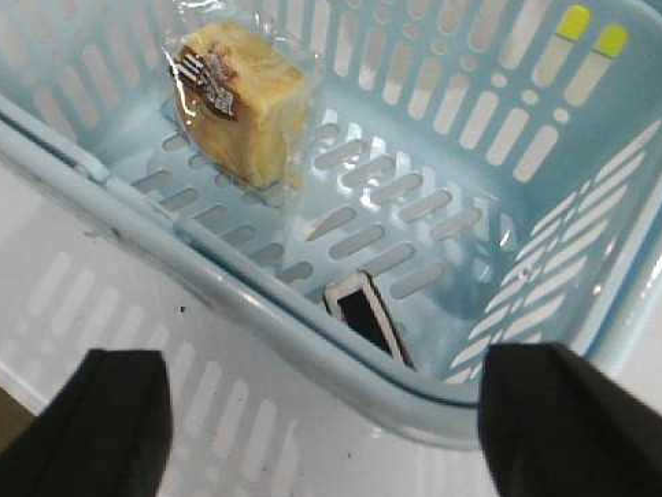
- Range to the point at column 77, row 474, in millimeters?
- Seen from the camera, the point at column 77, row 474 lies at a depth of 82 millimetres.
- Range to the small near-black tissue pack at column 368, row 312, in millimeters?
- Seen from the camera, the small near-black tissue pack at column 368, row 312 lies at a depth of 323 millimetres.
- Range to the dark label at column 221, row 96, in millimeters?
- Seen from the camera, the dark label at column 221, row 96 lies at a depth of 358 millimetres.
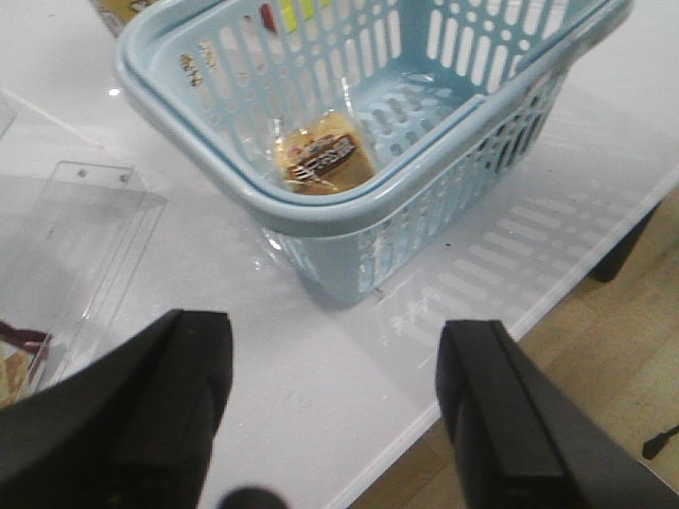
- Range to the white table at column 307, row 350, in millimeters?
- Seen from the camera, the white table at column 307, row 350 lies at a depth of 415 millimetres.
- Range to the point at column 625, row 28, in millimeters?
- Seen from the camera, the point at column 625, row 28 lies at a depth of 576 millimetres.
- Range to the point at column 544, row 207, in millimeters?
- Seen from the camera, the point at column 544, row 207 lies at a depth of 466 millimetres.
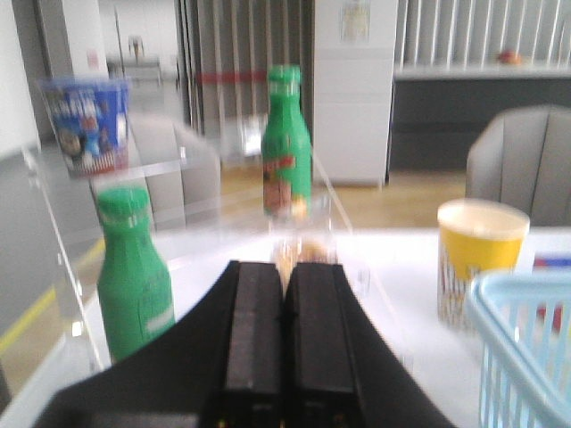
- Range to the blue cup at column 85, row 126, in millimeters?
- Seen from the camera, the blue cup at column 85, row 126 lies at a depth of 471 millimetres.
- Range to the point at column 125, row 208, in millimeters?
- Seen from the camera, the point at column 125, row 208 lies at a depth of 370 millimetres.
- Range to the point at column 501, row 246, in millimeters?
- Seen from the camera, the point at column 501, row 246 lies at a depth of 588 millimetres.
